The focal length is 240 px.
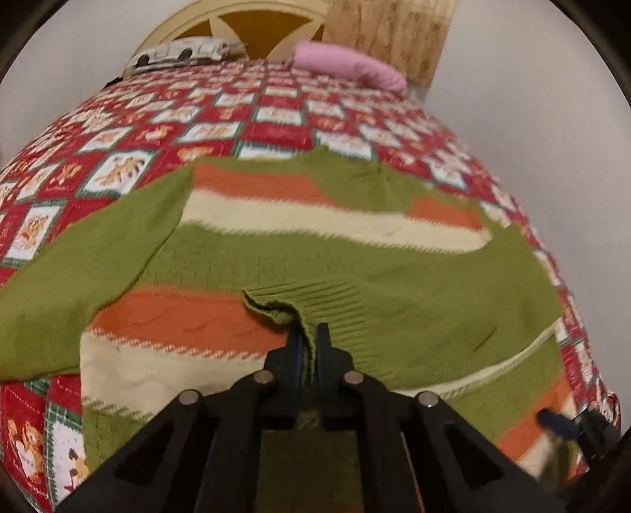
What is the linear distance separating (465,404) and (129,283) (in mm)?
223

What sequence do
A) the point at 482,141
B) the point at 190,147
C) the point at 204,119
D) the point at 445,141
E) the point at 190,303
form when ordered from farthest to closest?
1. the point at 482,141
2. the point at 445,141
3. the point at 204,119
4. the point at 190,147
5. the point at 190,303

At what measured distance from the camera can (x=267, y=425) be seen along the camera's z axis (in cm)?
6.6

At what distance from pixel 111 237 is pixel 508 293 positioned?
0.353 meters

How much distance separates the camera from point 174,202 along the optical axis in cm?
16.8

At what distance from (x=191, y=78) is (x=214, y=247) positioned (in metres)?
0.768

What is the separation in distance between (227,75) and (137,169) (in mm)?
634

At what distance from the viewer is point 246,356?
0.369 ft

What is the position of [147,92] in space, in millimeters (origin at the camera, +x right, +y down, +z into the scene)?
(-456, -506, 430)

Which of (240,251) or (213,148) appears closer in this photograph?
(240,251)

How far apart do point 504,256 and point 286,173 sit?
10.16 inches

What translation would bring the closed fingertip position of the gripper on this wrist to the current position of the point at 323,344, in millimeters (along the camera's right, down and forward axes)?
(7, -2, -28)

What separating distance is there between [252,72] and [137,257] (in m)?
0.885

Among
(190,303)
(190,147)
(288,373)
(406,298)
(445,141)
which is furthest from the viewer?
(445,141)

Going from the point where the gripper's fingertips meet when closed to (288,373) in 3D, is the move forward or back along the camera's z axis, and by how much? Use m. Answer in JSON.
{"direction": "back", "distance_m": 0.046}

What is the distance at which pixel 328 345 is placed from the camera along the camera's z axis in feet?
0.333

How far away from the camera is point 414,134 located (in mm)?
460

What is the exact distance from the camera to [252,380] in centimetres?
7.5

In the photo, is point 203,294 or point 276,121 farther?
point 276,121

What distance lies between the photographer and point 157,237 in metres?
0.145

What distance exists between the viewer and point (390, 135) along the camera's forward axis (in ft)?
1.324

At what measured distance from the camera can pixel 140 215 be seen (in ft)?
0.510

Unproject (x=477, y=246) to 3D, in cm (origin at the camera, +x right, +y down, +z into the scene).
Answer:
(19.1, -2.6, 22.3)

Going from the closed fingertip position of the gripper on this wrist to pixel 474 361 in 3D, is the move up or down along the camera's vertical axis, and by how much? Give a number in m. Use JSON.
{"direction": "down", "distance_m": 0.030}

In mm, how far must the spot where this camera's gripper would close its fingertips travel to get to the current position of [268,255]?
57

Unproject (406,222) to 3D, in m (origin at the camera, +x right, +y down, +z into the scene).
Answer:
(0.096, -0.045, 0.217)

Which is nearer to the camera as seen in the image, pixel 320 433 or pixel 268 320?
pixel 320 433
